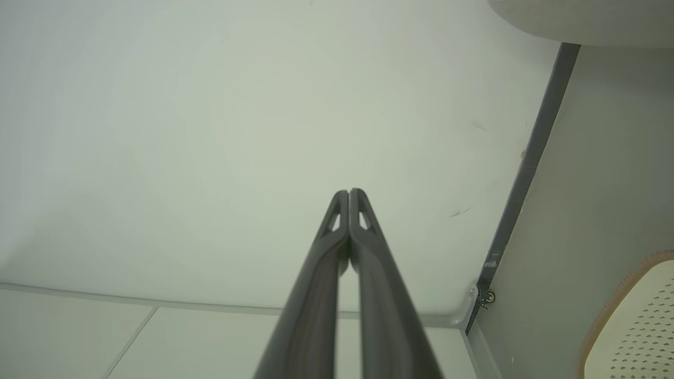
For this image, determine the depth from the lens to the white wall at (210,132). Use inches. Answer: 28.0 inches.
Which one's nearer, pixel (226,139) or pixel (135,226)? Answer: Pixel (226,139).
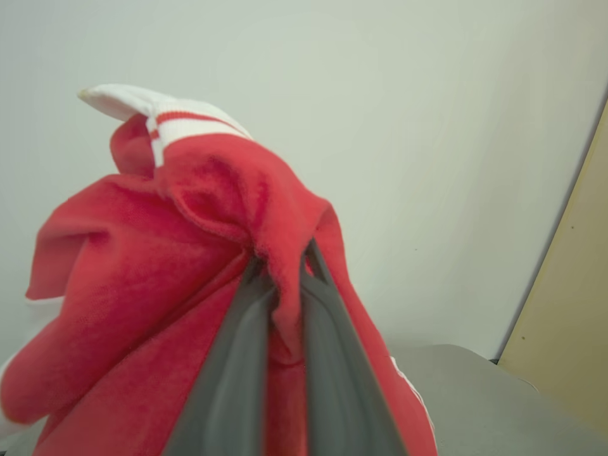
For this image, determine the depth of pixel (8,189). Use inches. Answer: 18.9 inches.
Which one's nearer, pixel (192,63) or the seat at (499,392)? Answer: Pixel (192,63).
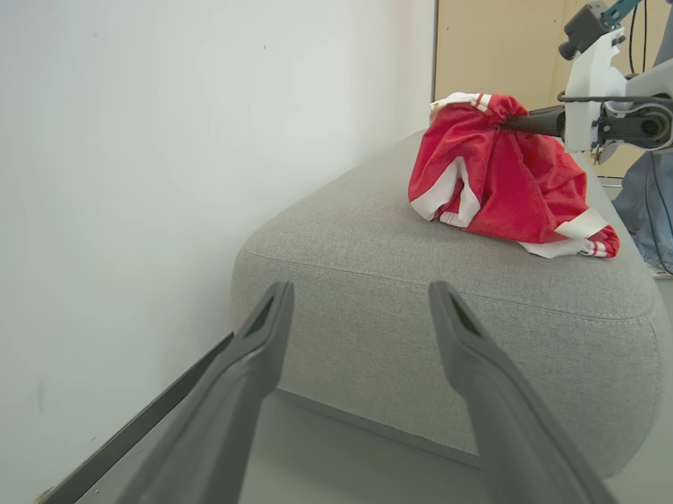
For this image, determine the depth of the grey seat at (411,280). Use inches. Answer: 16.0 inches.
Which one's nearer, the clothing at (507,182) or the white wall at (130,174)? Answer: The clothing.
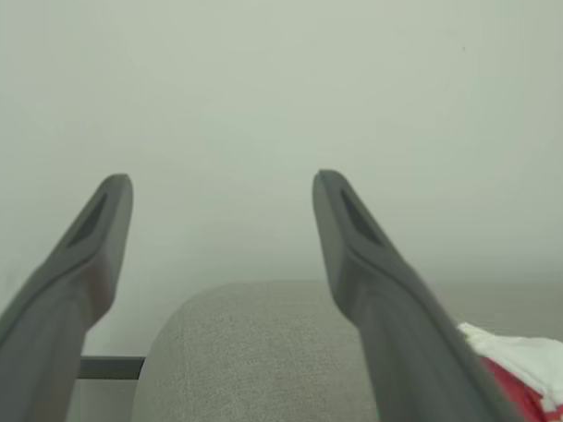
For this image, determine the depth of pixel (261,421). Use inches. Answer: 13.7 inches.
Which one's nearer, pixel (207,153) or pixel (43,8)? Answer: Pixel (43,8).
